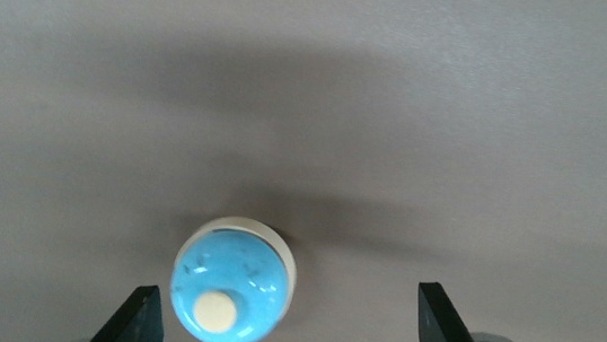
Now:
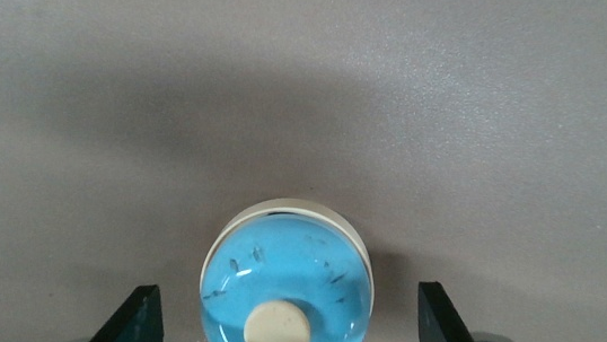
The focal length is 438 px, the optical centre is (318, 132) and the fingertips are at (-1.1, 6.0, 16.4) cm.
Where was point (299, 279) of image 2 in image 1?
[228, 276]
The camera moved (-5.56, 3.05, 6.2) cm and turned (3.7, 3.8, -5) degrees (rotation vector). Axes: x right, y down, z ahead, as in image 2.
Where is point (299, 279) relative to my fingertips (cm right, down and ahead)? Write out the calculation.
In image 1: (228, 276)
Lens distortion: small
With the camera's turn undone = (228, 276) rotated by (-3.7, -3.8, 5) degrees = (181, 301)
Parallax in x = 181 - 299 = -118 px
Pixels from centre = 181 - 318 = -137 px
Depth = (focal length × move right - pixels from centre × move ahead) / parallax = (438 × (-5.56) - (-137) × 6.2) / (-118) = (-2435.28 - (-849.4)) / (-118) = -1585.88 / (-118) = 13.4 cm
Right of the camera = (x - centre x) × depth / focal length = (299 - 318) × 13.4 / 438 = -0.6 cm
Down from the camera = (y - centre y) × depth / focal length = (279 - 132) × 13.4 / 438 = 4.5 cm
From the fingertips = (right, down, depth) - fingertips = (-0.6, 4.5, 13.4) - (-1.1, 6.0, 16.4) = (0.5, -1.5, -3.0) cm
Between the fingers? maybe
